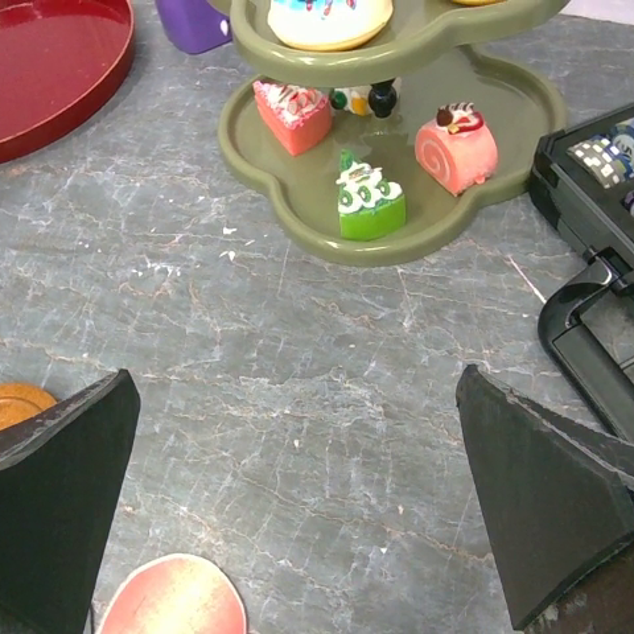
Operator: How far are the tips of the gripper jaws from the red coaster at pixel [175, 597] (inches)?
Robot: 8.8
